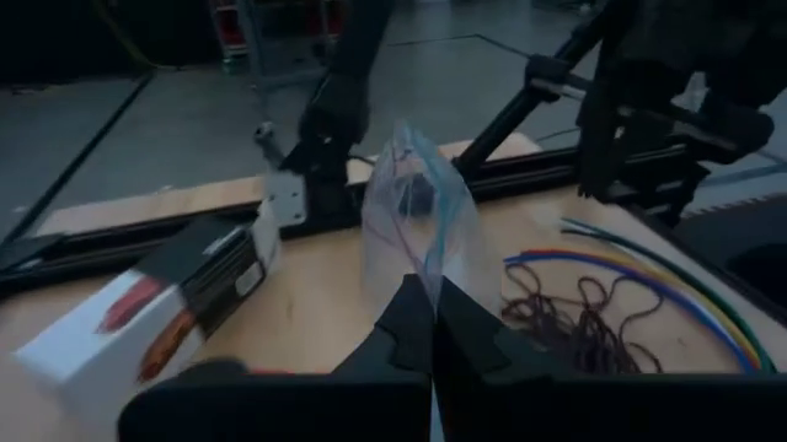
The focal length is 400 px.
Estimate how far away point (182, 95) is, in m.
3.44
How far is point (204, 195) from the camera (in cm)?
57.7
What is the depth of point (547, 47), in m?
3.70
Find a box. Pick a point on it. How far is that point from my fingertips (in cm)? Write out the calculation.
Where the fingertips would meet: at (433, 293), depth ≈ 11.0 cm
Box: at (124, 341), depth ≈ 28.6 cm
Forward = object depth - fingertip depth = 28.6 - 11.0 = 17.6 cm
Right of the fingertips ≈ -20.7 cm
Down from the fingertips ≈ 6.7 cm
Straight-line distance = √(forward² + right² + down²) = √(17.6² + (-20.7)² + 6.7²) = 28.0 cm
